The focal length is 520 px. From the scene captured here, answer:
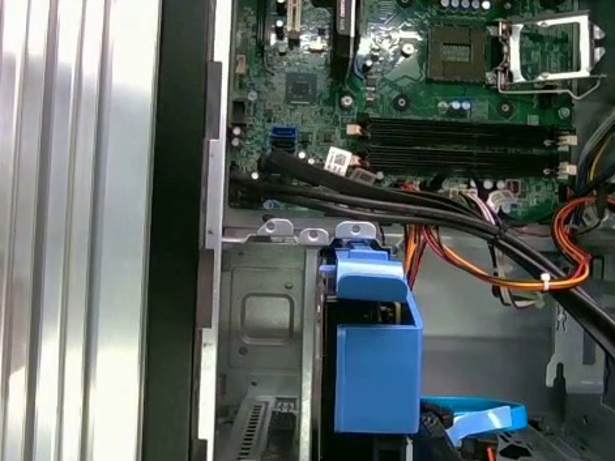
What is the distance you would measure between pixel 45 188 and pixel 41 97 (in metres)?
0.067

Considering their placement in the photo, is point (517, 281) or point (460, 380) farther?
point (460, 380)

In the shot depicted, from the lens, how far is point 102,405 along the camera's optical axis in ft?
1.229

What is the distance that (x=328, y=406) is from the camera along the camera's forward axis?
0.127 metres

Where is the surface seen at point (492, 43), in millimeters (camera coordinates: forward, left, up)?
(362, -133, 134)

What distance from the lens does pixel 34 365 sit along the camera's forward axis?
378 mm

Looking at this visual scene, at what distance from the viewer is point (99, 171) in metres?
0.377

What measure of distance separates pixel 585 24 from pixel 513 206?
0.133m

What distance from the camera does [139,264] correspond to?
0.374 metres

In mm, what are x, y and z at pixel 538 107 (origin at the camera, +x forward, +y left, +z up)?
(361, -166, 88)

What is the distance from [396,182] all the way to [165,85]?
0.618 ft

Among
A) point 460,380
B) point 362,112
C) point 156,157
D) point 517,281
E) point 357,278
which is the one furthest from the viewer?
point 460,380

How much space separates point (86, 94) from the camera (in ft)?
1.242

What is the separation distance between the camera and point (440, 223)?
298mm

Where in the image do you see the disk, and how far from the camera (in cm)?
(372, 354), 11.9 cm

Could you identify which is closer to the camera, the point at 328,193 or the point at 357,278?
the point at 357,278

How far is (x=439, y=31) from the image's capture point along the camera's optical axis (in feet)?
1.183

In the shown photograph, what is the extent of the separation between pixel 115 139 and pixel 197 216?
8.16 inches
